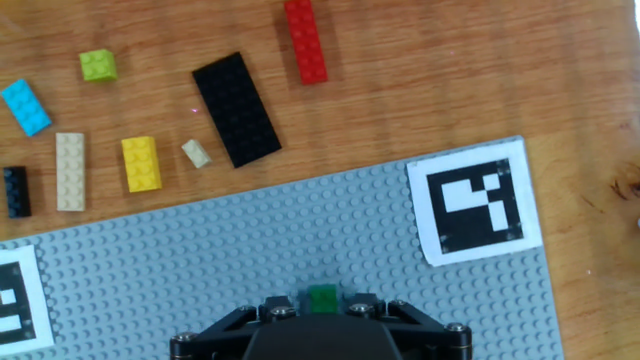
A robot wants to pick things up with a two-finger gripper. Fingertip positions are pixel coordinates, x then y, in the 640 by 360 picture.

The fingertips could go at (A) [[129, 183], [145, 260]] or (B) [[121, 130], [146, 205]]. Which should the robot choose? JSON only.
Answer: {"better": "B", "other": "finger_hits_object"}

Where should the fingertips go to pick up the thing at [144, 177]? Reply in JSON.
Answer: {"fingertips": [[112, 169], [175, 160]]}

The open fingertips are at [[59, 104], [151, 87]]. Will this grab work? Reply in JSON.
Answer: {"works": false, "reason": "slips"}

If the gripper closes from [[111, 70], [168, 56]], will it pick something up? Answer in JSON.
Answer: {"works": false, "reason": "finger_hits_object"}

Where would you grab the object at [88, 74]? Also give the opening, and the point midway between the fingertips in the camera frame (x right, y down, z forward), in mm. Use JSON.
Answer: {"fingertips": [[71, 74], [133, 61]], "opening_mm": 39, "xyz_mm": [-136, -72, 278]}

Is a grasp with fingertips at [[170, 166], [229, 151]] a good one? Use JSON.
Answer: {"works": true}

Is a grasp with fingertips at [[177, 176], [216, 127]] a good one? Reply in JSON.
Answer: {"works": true}

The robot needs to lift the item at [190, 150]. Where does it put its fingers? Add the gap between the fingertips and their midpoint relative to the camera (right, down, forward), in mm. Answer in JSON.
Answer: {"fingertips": [[179, 169], [218, 138]], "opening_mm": 31, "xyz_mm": [-77, -20, 278]}

